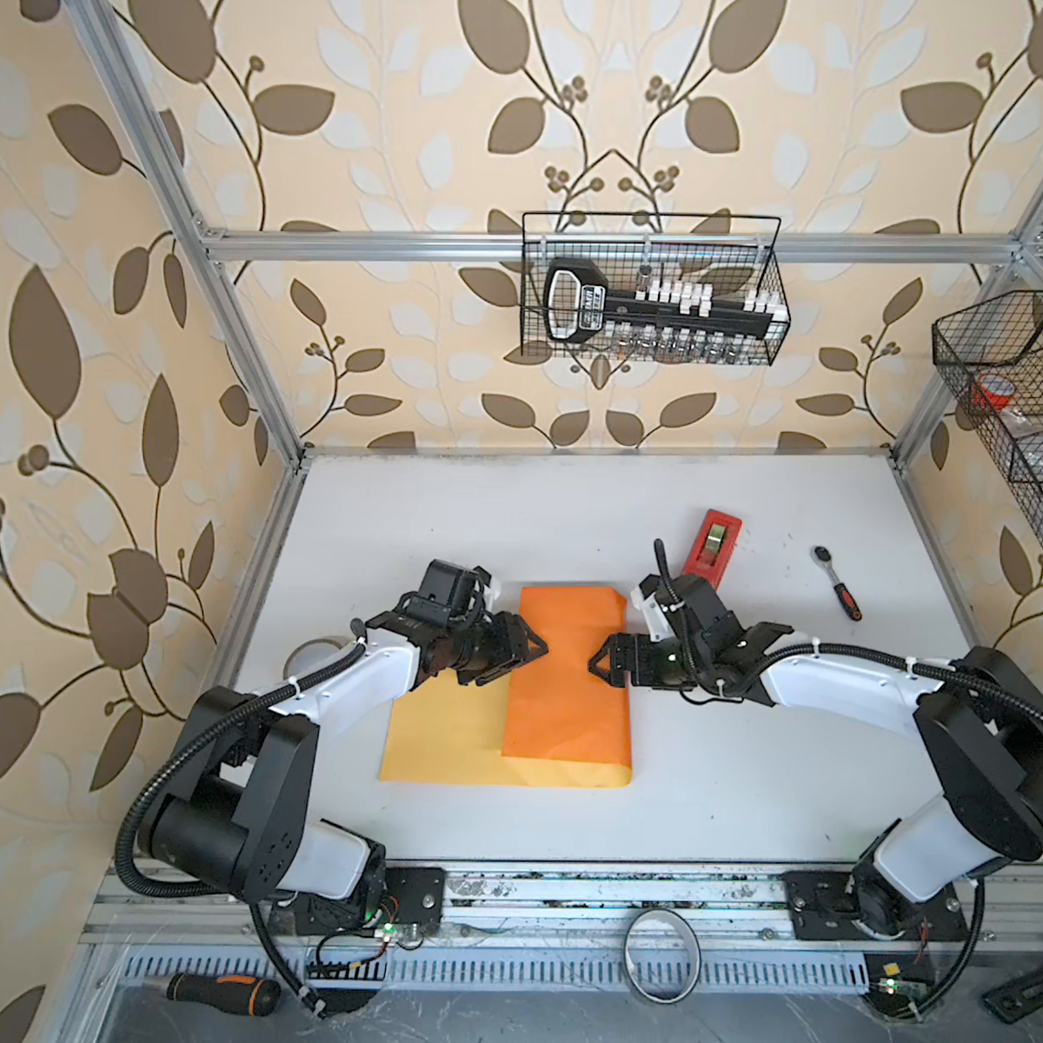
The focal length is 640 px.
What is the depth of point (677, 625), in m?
0.725
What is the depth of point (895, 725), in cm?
51.8
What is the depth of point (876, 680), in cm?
53.2
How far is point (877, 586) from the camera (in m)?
1.034
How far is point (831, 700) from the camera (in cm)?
57.3
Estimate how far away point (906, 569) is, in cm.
105.3
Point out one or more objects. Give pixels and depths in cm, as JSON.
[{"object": "ratchet wrench red handle", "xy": [820, 554], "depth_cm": 106.3}]
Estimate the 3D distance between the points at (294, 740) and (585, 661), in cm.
48.0
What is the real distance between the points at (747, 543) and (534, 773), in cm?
52.5
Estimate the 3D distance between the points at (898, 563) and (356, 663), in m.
0.894
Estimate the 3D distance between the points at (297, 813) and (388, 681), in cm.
15.3
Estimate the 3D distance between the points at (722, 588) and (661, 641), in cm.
25.7
